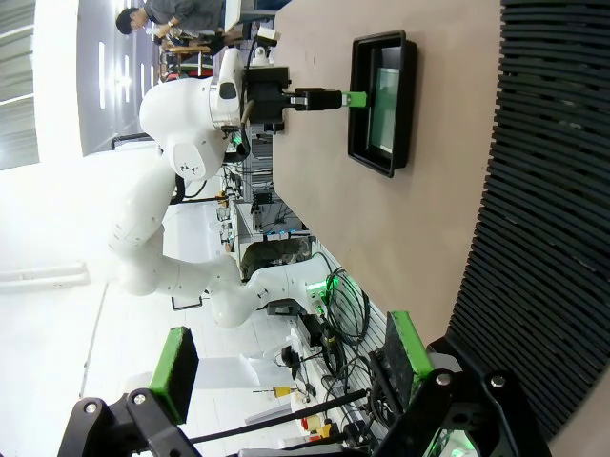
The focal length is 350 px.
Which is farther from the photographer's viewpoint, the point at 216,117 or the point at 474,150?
the point at 216,117

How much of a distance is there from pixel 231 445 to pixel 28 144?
12.183ft

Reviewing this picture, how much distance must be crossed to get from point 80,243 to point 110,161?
1057 millimetres

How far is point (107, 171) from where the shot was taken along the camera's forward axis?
347.8cm

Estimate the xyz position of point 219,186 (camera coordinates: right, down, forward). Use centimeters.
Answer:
(-78.8, -46.6, 308.5)

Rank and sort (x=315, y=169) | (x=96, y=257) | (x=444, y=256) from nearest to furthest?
(x=444, y=256), (x=315, y=169), (x=96, y=257)

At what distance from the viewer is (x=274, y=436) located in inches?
83.25

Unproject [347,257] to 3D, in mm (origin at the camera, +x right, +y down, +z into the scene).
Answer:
(80, 40, 659)

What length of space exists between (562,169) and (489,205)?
9.0 centimetres

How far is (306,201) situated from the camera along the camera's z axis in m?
0.85

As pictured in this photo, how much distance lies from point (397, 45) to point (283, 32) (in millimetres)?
591

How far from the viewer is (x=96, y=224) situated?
358.9cm

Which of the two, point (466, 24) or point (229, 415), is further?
point (229, 415)

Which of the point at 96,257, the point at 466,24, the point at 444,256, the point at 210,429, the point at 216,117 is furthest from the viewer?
the point at 96,257

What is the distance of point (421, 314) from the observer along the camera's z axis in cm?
44.4

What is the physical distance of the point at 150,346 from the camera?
10.087 feet

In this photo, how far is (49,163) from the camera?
3.10 meters

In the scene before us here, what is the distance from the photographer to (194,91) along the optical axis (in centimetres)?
46.1

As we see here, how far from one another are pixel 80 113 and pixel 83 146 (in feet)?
1.27

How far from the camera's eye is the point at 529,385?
0.25 m

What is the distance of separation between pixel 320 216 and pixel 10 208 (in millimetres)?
4160

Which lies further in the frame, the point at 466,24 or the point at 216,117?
the point at 216,117

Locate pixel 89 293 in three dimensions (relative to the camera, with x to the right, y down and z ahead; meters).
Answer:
(-2.601, 0.684, 3.554)
